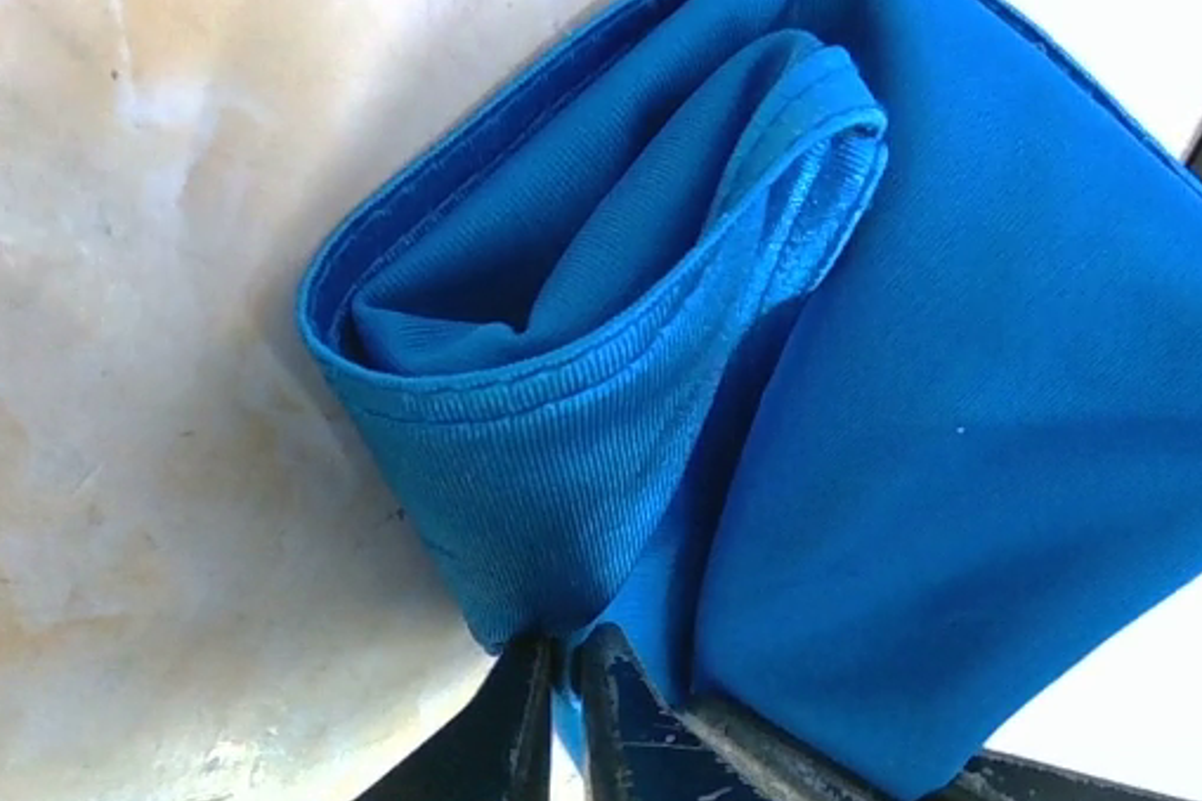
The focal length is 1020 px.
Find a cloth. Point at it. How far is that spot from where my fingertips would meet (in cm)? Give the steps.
Where the fingertips would meet: pixel (569, 648), depth ≈ 14.9 cm
Cloth: pixel (820, 407), depth ≈ 13.9 cm
Ahead = object depth - fingertip depth = 13.9 - 14.9 = -1.0 cm
Right of the fingertips ≈ 3.4 cm
Down from the fingertips ≈ -3.4 cm
Total distance = sqrt(ahead^2 + right^2 + down^2) = sqrt((-1.0)^2 + 3.4^2 + (-3.4)^2) = 4.9 cm
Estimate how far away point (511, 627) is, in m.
0.133
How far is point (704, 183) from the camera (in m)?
0.114
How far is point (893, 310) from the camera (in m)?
0.132
